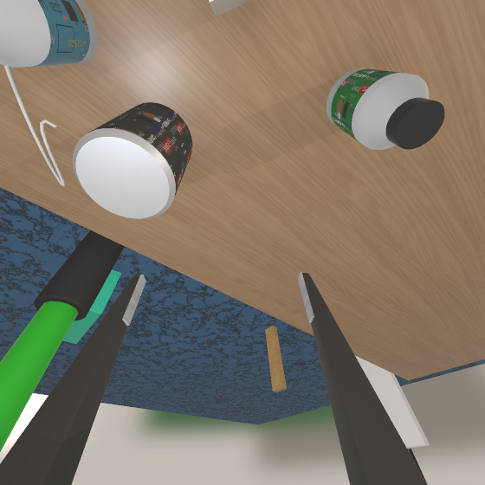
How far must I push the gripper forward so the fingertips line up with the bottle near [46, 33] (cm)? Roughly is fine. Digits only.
12

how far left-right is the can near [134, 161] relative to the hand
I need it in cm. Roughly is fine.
6 to the left

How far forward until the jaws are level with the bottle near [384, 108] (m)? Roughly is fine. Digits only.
0.10

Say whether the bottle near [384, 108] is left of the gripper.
Nope.

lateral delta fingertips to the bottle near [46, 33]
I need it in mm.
112 to the left

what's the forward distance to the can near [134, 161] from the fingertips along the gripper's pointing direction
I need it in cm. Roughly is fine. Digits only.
8

